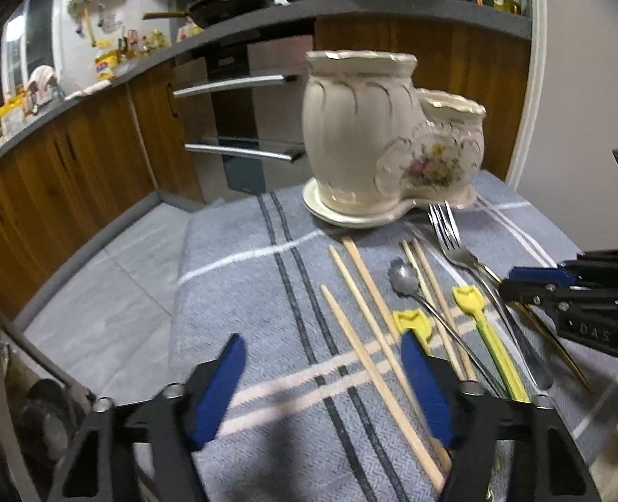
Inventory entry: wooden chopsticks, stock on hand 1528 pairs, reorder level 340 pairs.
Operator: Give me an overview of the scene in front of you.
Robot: I'm in a kitchen, looking at a table covered with a grey-blue striped cloth, with a ceramic holder and some scattered utensils on it. Behind it are wooden cabinets with a dark countertop and a built-in appliance with metal handles. Black gripper parts with blue pads are visible at the front, and another black and blue device is at the right.
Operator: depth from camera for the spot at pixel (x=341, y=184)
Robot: about 0.21 m
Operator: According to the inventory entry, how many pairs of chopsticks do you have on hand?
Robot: There are 1528 pairs of chopsticks on hand.
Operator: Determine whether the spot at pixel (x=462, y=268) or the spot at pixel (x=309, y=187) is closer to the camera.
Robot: the spot at pixel (x=462, y=268)
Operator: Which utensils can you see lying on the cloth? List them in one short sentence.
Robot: I can see a fork, a metal spoon, wooden chopsticks and yellow-green utensils with shaped ends.
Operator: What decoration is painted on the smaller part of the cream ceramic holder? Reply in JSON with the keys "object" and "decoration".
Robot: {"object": "cream ceramic holder", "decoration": "flowers"}
